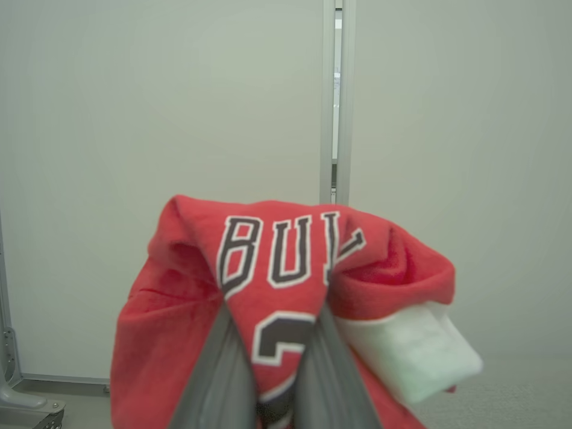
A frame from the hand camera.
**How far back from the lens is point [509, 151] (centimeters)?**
I'd estimate 83.5cm.

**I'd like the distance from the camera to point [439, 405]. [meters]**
The depth is 0.435m.

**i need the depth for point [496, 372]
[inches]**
Its depth is about 20.3in.

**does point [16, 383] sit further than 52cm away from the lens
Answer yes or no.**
yes

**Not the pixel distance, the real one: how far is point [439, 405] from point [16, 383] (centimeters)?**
Roughly 117.7cm in a straight line.

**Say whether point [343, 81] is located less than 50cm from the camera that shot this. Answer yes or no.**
no

